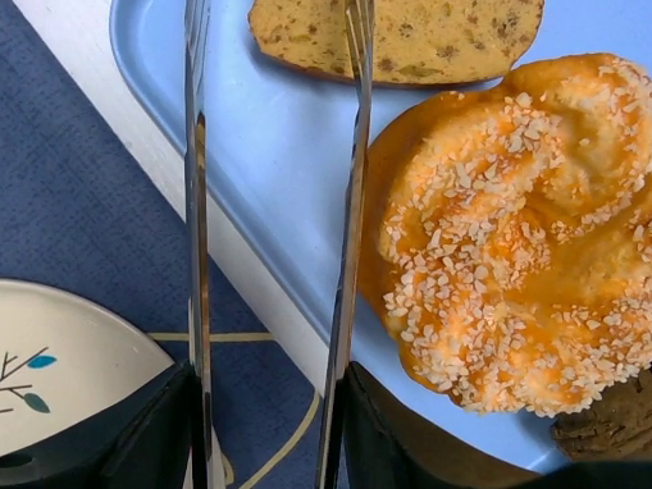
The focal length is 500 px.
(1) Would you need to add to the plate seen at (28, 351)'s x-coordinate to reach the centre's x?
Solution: Yes
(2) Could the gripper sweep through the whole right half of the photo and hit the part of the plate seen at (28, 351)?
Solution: No
